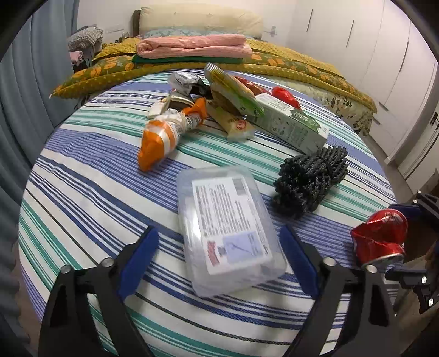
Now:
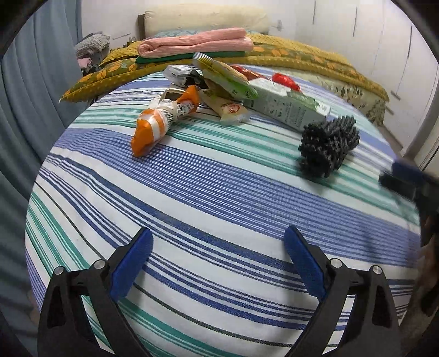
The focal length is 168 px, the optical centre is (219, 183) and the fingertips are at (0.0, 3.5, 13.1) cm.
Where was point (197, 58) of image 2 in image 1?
[210, 70]
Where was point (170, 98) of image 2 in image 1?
[176, 108]
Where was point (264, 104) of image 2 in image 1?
[268, 121]
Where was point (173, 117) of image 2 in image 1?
[182, 131]
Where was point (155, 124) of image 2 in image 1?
[166, 139]
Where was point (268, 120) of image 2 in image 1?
[271, 138]
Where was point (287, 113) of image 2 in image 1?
[289, 131]
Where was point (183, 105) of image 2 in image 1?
[192, 118]
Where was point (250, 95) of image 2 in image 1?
[257, 113]
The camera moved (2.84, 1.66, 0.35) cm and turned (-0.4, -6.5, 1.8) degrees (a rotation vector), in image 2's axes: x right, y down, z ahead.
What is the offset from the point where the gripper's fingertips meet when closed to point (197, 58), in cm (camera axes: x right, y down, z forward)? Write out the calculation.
In image 1: (210, 70)
Lens distortion: too large to triangulate
Depth: about 15.8 cm
Right of the camera: about -2.5 cm
Down from the camera: about -14.8 cm
Offset = (right, down, depth) - fingertips = (-2.5, -14.8, 15.8) - (0.0, 3.5, 13.1) = (-2.5, -18.3, 2.7) cm
Would closing now pinch that exact spot? no
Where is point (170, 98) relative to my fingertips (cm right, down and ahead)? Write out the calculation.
In image 1: (176, 108)
Lens distortion: large, but it mostly cancels out here
Corrected for the turn = (176, 108) rotated by (0.4, 6.5, -1.8) degrees = (193, 109)
Shift in x = 193 - 170 = 23 px
Pixels from centre = 193 - 219 = -26 px
Depth = (focal length * move right - pixels from centre * move ahead) / shift = (168 * 2.84 - (-26) * 0.35) / 23 = (477.12 - (-9.1)) / 23 = 486.22 / 23 = 21.1 cm
Right of the camera: about -6.9 cm
Down from the camera: about -12.1 cm
Offset = (right, down, depth) - fingertips = (-6.9, -12.1, 21.1) - (0.0, 3.5, 13.1) = (-6.9, -15.6, 8.0) cm
Would closing now pinch that exact spot? no
